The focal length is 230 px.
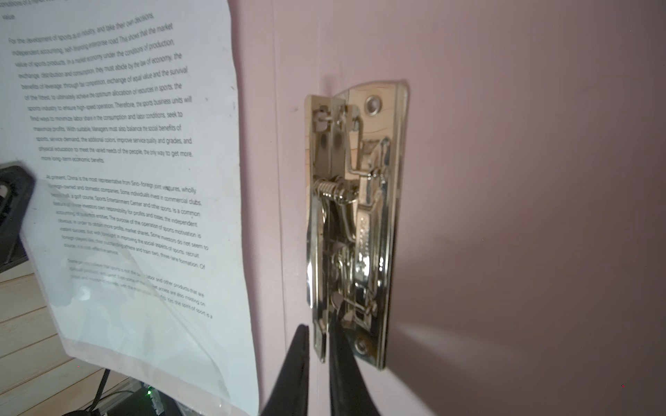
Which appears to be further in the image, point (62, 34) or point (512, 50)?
point (62, 34)

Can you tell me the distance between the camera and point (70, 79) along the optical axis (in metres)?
0.140

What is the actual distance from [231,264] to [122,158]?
91 mm

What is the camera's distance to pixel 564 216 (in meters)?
0.052

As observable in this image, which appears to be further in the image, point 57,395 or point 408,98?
point 57,395

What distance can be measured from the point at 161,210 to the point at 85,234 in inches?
3.55

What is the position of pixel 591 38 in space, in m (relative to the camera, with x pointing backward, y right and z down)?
(-0.044, 0.052, -0.029)

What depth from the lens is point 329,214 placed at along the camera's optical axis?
0.085 m

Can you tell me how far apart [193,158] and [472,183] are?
12.0 centimetres

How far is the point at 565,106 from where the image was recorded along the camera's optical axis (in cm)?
4.8

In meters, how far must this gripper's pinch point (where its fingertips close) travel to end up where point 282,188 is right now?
0.059

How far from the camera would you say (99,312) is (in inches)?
7.64

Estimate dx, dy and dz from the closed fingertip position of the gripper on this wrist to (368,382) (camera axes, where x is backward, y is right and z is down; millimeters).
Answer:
(-5, 24, 21)

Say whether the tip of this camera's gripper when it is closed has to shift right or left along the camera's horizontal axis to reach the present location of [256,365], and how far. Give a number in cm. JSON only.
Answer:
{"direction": "left", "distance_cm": 3.6}

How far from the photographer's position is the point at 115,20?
0.119 m

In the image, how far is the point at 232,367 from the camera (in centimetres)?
14.8

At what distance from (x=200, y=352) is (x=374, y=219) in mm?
153

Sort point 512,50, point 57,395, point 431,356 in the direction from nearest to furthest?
1. point 512,50
2. point 431,356
3. point 57,395

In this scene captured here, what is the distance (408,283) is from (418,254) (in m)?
0.011

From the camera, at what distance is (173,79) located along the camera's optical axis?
11.3cm

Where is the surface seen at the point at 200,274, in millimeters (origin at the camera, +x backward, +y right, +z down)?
(-138, -69, 39)

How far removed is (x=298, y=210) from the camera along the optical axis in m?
0.098

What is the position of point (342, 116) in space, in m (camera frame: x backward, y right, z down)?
(-0.076, 0.008, -0.027)

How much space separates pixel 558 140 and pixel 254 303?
0.435ft

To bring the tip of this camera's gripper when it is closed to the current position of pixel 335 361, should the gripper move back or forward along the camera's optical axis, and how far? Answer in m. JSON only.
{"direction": "back", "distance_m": 0.020}

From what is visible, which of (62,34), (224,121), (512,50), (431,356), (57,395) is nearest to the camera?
(512,50)

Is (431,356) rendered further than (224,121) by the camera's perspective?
No
